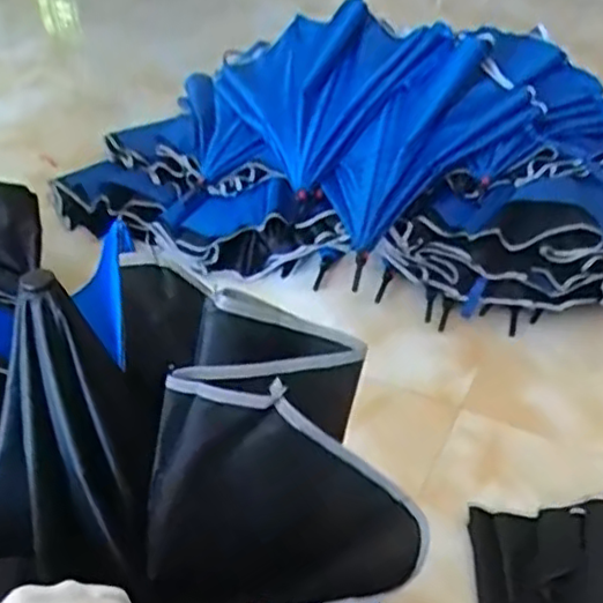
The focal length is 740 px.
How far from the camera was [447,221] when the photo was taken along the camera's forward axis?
1.481m

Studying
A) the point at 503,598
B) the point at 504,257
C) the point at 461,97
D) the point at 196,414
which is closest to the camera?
the point at 196,414

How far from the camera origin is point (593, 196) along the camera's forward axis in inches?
59.82

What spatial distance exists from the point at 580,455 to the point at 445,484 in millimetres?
229

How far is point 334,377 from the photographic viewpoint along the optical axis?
509mm

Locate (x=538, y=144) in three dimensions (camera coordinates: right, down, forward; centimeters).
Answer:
(46.2, -29.8, 155.5)

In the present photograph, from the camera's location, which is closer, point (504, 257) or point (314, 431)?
point (314, 431)

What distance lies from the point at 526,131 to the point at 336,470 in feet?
4.070

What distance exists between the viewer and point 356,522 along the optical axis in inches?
19.56

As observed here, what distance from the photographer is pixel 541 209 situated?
1330mm

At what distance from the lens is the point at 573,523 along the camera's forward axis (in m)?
1.007

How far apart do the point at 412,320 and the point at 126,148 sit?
0.774 metres

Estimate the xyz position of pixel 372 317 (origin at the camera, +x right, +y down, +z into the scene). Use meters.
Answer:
(0.135, 0.034, 1.454)

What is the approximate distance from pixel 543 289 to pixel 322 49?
0.671 metres

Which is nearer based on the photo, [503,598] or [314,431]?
[314,431]

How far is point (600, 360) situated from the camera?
1.326 metres

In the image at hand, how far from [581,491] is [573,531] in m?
0.136

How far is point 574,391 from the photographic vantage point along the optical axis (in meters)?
1.283

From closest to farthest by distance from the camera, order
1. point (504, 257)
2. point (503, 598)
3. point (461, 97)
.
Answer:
point (503, 598) → point (504, 257) → point (461, 97)

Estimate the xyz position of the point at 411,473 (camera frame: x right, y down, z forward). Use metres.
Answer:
(0.171, 0.267, 1.142)

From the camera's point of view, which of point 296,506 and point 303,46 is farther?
point 303,46

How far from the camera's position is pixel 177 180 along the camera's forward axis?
1645 millimetres

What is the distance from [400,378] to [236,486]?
905 millimetres
